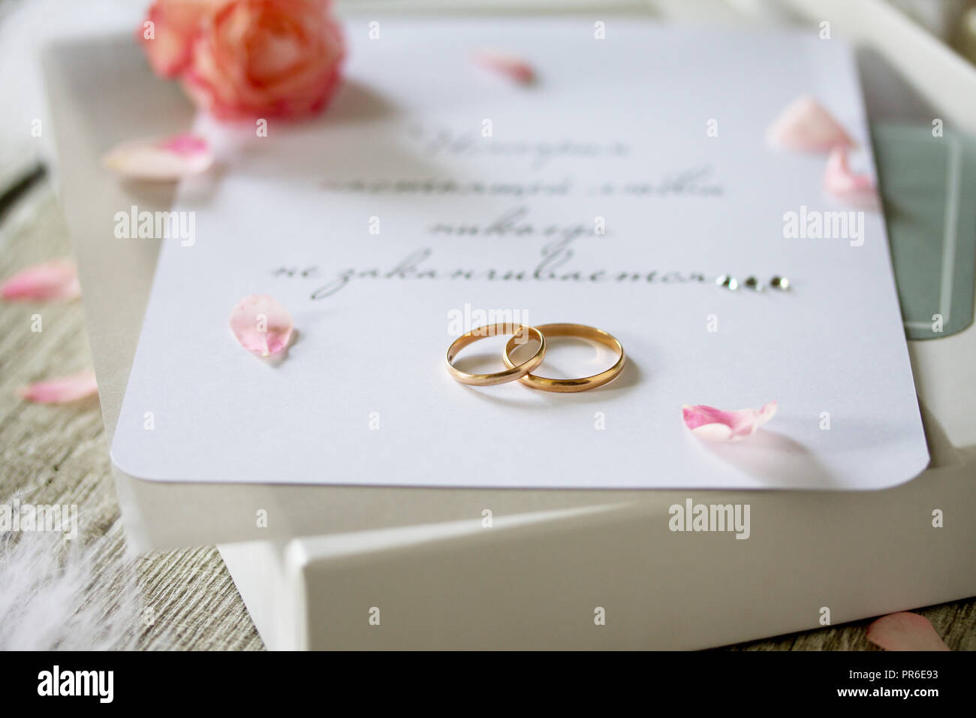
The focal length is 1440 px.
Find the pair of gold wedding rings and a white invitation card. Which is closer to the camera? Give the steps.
Pair of gold wedding rings: at (535, 357), depth ≈ 25.2 cm
White invitation card: at (534, 252), depth ≈ 28.5 cm
Comparison: 25.2 < 28.5
Closer: pair of gold wedding rings
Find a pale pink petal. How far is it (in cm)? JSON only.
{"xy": [160, 158], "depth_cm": 31.4}
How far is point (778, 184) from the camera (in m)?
0.30
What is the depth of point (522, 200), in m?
0.30
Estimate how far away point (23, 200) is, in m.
0.35
